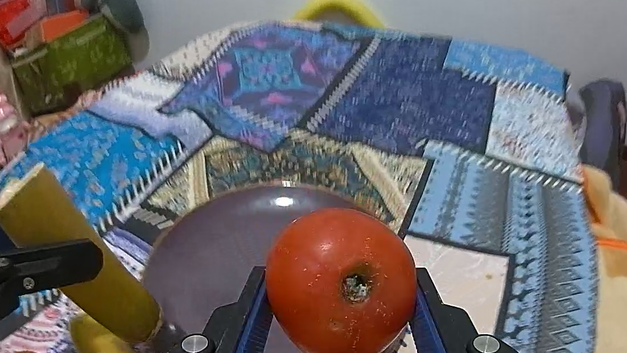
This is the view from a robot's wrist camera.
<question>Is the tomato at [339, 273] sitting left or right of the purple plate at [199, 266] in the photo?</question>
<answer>right</answer>
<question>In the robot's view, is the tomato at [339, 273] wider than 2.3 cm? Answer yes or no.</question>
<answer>yes</answer>
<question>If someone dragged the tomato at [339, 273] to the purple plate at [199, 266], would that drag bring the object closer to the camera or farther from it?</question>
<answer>farther</answer>
